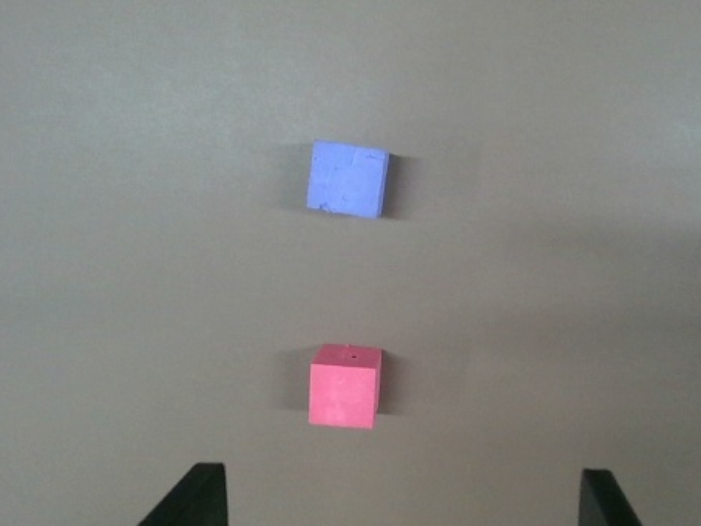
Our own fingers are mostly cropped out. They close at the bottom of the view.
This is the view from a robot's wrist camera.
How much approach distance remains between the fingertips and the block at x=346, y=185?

36.0cm

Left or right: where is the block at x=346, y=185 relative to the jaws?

Left

